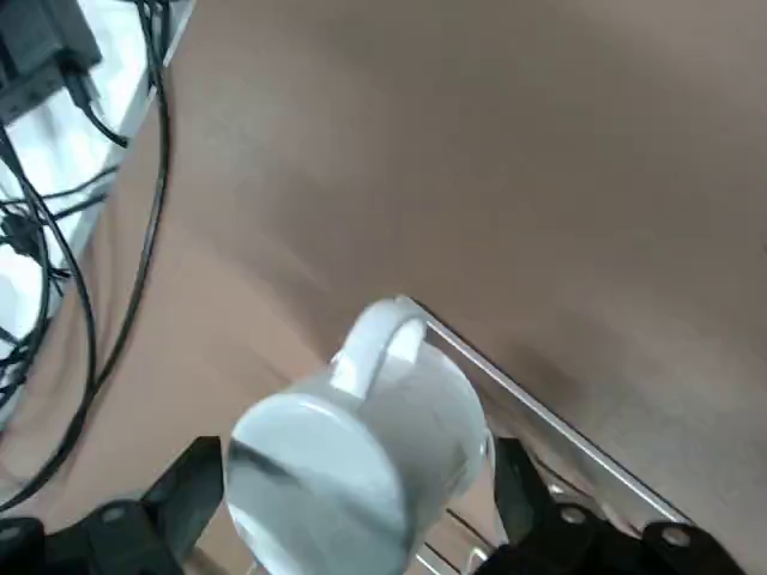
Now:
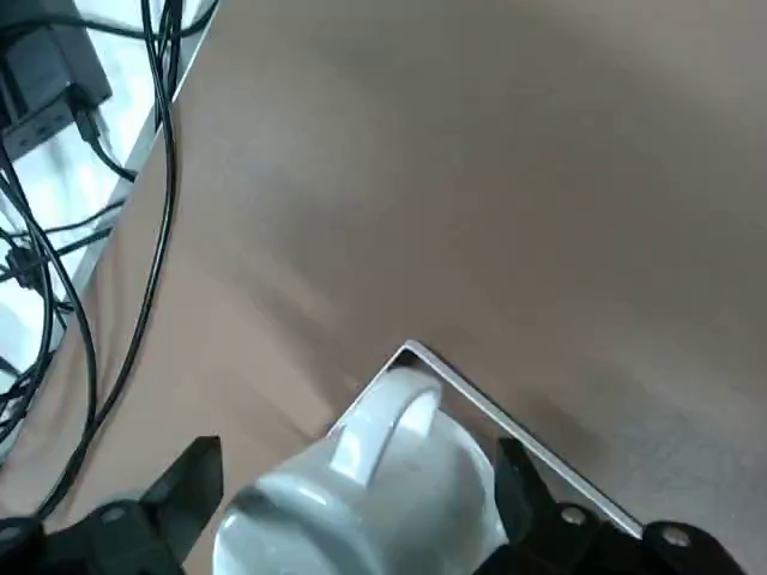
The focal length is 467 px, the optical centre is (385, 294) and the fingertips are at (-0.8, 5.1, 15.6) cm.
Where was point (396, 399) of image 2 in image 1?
[384, 322]
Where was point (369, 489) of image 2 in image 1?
[369, 402]
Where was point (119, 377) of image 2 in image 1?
[118, 336]
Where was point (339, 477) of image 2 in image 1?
[340, 393]
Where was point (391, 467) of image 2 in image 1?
[387, 389]
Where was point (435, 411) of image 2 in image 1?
[421, 340]
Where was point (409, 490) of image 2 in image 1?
[406, 406]
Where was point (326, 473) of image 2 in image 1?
[328, 390]
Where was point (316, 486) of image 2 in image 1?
[320, 401]
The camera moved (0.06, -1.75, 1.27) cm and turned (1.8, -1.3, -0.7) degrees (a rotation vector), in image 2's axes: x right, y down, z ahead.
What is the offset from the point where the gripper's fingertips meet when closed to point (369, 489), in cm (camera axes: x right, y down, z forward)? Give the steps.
In image 1: (369, 402)
Lens distortion: small
Without the rotation = (369, 402) rotated by (-1.8, 1.3, 0.7) degrees = (378, 417)
Disparity in y = 417 - 489 = -72 px
Pixels from centre = 417 - 294 = 123 px
Depth = (focal length · move down - pixels from centre · move ahead) / disparity = (467 · (-1.75) - 123 · 1.27) / (-72) = (-817.25 - 156.21) / (-72) = -973.46 / (-72) = 13.5 cm
Right of the camera = (x - centre x) · depth / focal length = (369 - 385) · 13.5 / 467 = -0.5 cm
Down from the camera = (y - centre y) · depth / focal length = (489 - 294) · 13.5 / 467 = 5.6 cm
From the fingertips = (right, down, depth) - fingertips = (-0.5, 5.6, 13.5) - (-0.8, 5.1, 15.6) = (0.3, 0.5, -2.1) cm
If I closed now, would that point be between the fingertips? yes
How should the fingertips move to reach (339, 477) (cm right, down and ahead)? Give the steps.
In image 1: (340, 393)
Lens distortion: small
Without the rotation = (340, 393) rotated by (-1.8, 1.3, 0.7) degrees = (349, 408)
Disparity in y = 408 - 477 = -69 px
Pixels from centre = 408 - 294 = 114 px
Depth = (focal length · move down - pixels from centre · move ahead) / disparity = (467 · (-1.75) - 114 · 1.27) / (-69) = (-817.25 - 144.78) / (-69) = -962.03 / (-69) = 13.9 cm
Right of the camera = (x - centre x) · depth / focal length = (339 - 385) · 13.9 / 467 = -1.4 cm
Down from the camera = (y - centre y) · depth / focal length = (477 - 294) · 13.9 / 467 = 5.4 cm
From the fingertips = (right, down, depth) - fingertips = (-1.4, 5.4, 13.9) - (-0.8, 5.1, 15.6) = (-0.6, 0.3, -1.7) cm
If I closed now, would that point be between the fingertips? yes
